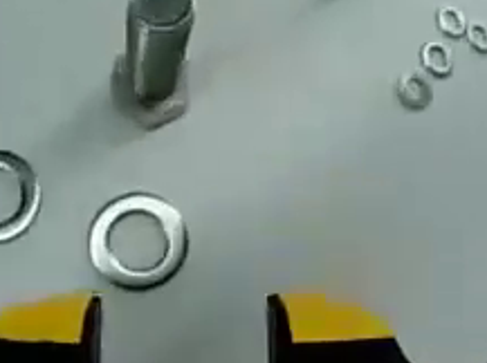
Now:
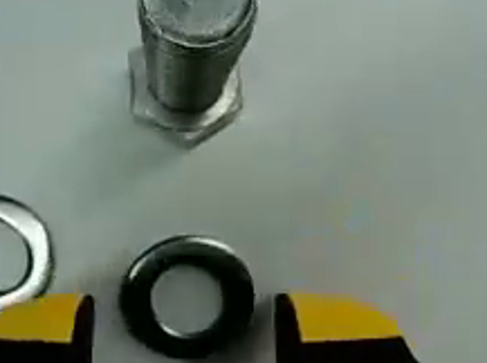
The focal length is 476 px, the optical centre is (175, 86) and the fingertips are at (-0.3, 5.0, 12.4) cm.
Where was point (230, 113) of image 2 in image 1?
[181, 105]
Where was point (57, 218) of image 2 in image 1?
[45, 173]
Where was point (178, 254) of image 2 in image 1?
[135, 208]
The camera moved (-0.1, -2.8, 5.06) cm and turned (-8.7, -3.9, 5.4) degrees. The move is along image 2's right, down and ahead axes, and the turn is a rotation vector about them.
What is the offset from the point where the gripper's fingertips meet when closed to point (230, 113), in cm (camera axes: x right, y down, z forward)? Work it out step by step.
Match in image 1: (181, 105)
Lens distortion: small
Corrected for the turn = (181, 105) rotated by (8.7, 3.9, -5.4) degrees = (212, 30)
Disparity in y = 30 - 113 = -83 px
Pixels from centre = 30 - 86 = -56 px
Depth = (focal length · move down - pixels from centre · move ahead) / disparity = (476 · (-2.8) - (-56) · 5.06) / (-83) = (-1332.8 - (-283.36)) / (-83) = -1049.44 / (-83) = 12.6 cm
Right of the camera = (x - centre x) · depth / focal length = (230 - 175) · 12.6 / 476 = 1.5 cm
Down from the camera = (y - centre y) · depth / focal length = (113 - 86) · 12.6 / 476 = 0.7 cm
Offset = (right, down, depth) - fingertips = (1.5, 0.7, 12.6) - (-0.3, 5.0, 12.4) = (1.8, -4.3, 0.2) cm
Between the fingers? no
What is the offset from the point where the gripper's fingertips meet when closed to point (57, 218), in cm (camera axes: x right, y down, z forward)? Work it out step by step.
Match in image 1: (45, 173)
Lens distortion: small
Corrected for the turn = (45, 173) rotated by (8.7, 3.9, -5.4) degrees = (86, 109)
Disparity in y = 109 - 218 = -109 px
Pixels from centre = 109 - 86 = 23 px
Depth = (focal length · move down - pixels from centre · move ahead) / disparity = (476 · (-2.8) - 23 · 5.06) / (-109) = (-1332.8 - 116.38) / (-109) = -1449.18 / (-109) = 13.3 cm
Right of the camera ≈ -3.5 cm
Down from the camera ≈ 3.9 cm
Offset = (right, down, depth) - fingertips = (-3.5, 3.9, 13.3) - (-0.3, 5.0, 12.4) = (-3.2, -1.1, 0.9) cm
Between the fingers? maybe
